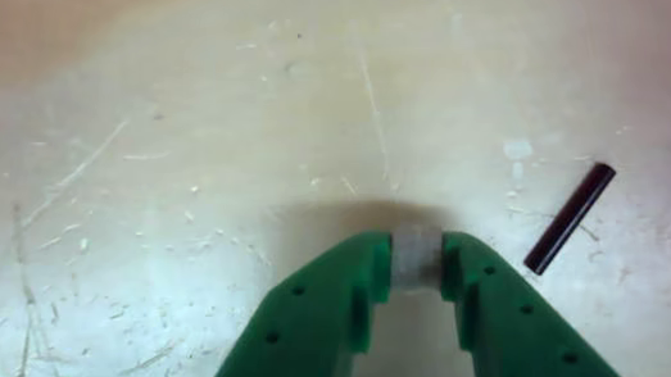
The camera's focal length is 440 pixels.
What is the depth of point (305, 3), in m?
0.154
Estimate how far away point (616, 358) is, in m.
0.144
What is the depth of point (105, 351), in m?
0.145
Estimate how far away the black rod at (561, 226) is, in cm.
14.9
